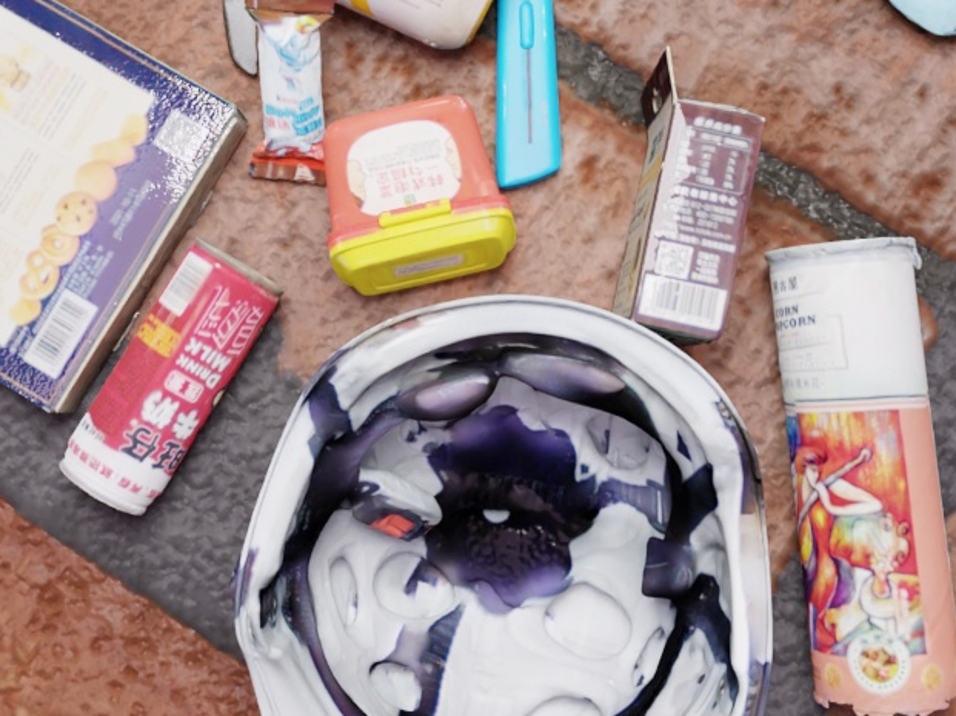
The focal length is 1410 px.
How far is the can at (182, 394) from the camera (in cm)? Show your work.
Edge pixels: (240, 261), (95, 499)
True size ~ 14.0 cm
Size in pixels = sqrt((240 - 95)**2 + (499 - 261)**2) = 279 px
Depth = focal length * true size / size in pixels = 1410 * 14.0 / 279 = 70.8 cm
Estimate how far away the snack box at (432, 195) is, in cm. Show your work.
Edge pixels: (328, 258), (514, 218)
True size ~ 9.4 cm
Size in pixels = sqrt((514 - 328)**2 + (258 - 218)**2) = 190 px
Depth = focal length * true size / size in pixels = 1410 * 9.4 / 190 = 69.8 cm
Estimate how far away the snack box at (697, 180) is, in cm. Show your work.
Edge pixels: (669, 49), (624, 315)
True size ~ 12.9 cm
Size in pixels = sqrt((669 - 624)**2 + (315 - 49)**2) = 270 px
Depth = focal length * true size / size in pixels = 1410 * 12.9 / 270 = 67.4 cm
